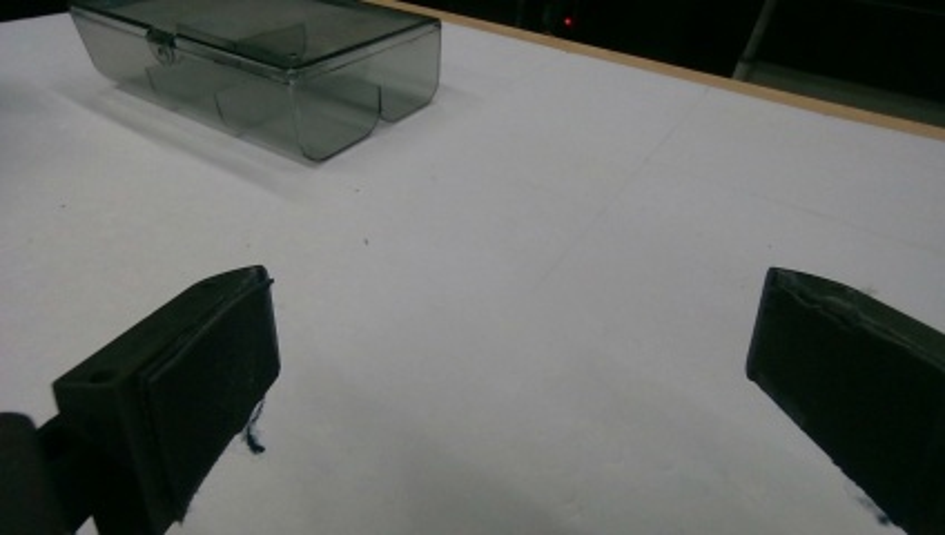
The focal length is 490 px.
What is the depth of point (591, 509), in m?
0.124
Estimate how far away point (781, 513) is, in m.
0.127
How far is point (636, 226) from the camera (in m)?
0.222
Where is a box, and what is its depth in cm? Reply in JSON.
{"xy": [268, 67], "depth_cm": 21.7}
